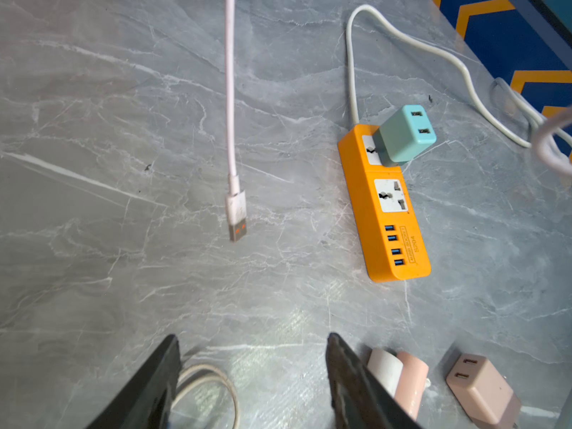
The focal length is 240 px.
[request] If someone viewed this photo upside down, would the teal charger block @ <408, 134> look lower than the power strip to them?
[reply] Yes
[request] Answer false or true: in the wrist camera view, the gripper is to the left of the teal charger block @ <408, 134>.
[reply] True
